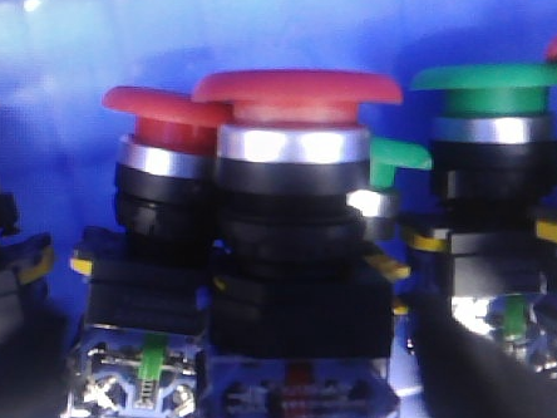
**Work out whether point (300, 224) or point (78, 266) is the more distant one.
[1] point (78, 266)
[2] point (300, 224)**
1

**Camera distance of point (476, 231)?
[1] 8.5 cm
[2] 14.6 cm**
2

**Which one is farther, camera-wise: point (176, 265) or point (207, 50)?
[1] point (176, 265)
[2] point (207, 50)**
2

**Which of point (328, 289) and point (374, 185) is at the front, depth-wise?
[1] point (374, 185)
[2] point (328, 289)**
2

